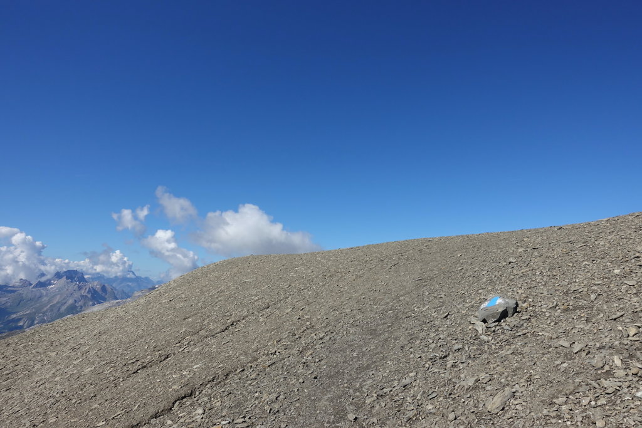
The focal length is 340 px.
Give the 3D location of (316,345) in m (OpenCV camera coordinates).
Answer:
(-0.19, 5.29, 13.59)

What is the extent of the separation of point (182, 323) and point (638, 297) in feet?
63.3

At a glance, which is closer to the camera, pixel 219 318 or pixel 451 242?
pixel 219 318

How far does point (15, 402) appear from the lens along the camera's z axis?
14.3 meters

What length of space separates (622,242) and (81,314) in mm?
35188

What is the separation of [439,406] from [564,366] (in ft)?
10.9

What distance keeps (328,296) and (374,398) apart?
28.5ft

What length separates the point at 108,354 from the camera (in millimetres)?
16641

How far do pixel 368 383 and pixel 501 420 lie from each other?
3.98m

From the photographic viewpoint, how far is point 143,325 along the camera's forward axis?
19.2 m

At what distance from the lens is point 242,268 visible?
2677 centimetres

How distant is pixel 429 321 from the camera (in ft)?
43.1

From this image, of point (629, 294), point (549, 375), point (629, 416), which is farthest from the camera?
point (629, 294)

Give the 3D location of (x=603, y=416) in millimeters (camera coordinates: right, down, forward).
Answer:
(5719, 4100, 6848)

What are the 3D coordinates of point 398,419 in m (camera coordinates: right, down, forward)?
(2.01, 5.34, 8.79)

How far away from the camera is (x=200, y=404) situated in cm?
1120

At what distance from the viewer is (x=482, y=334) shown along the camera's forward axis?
11219mm

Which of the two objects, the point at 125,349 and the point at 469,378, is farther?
the point at 125,349

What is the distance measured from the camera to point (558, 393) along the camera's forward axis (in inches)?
307

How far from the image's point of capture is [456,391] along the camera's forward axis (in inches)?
356

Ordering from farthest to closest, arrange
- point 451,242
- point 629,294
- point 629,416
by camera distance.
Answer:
point 451,242, point 629,294, point 629,416

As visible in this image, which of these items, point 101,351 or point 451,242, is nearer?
point 101,351

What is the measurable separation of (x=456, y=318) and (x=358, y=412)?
17.8 ft
